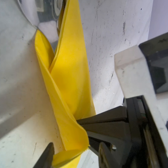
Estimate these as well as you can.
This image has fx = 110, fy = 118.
Report the horizontal and vertical correction that brings the gripper in line with the utensils located at (x=42, y=5). [meters]
left 0.027; up 0.101

Sideways move to line up with the paper napkin located at (x=69, y=77), please. [meters]
left 0.008

how much further forward from the fingertips to the utensils located at (x=42, y=5)
[meters] Just the number.
0.047

